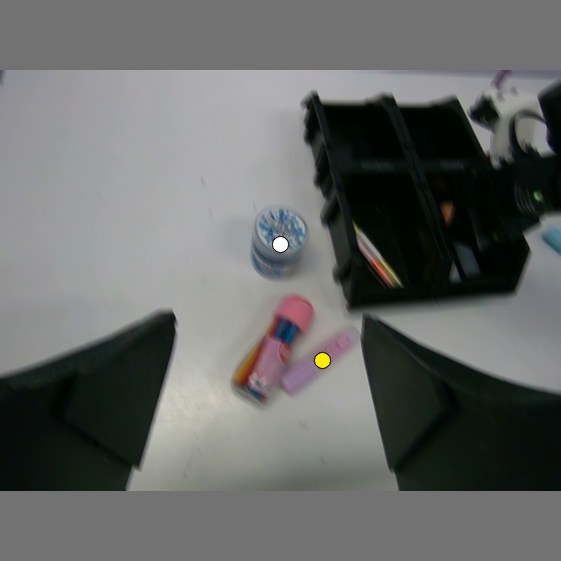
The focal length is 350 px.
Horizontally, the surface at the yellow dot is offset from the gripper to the right.
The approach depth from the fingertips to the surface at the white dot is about 20 cm.
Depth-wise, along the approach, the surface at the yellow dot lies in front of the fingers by 11 cm.
